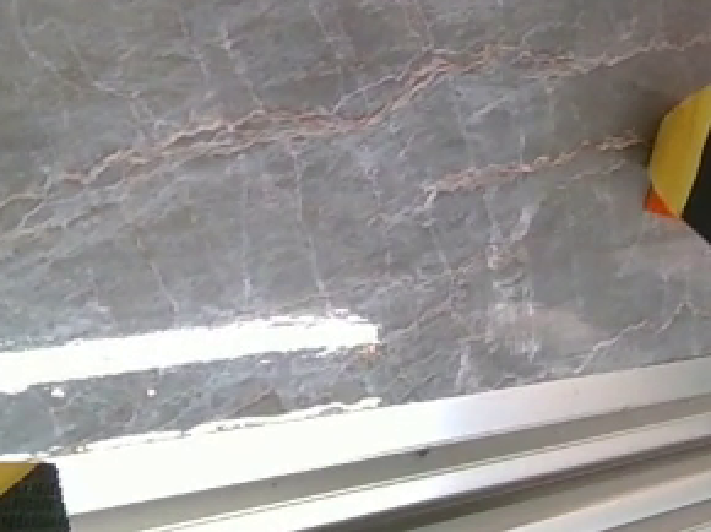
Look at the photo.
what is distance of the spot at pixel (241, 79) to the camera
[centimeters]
20.1 cm
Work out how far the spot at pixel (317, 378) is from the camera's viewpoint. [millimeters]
229 mm
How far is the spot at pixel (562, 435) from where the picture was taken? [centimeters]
28.0 cm
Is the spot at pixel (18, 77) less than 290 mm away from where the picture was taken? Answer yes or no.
yes
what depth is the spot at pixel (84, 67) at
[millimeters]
184 mm
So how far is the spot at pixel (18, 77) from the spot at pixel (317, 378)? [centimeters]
9.5 cm
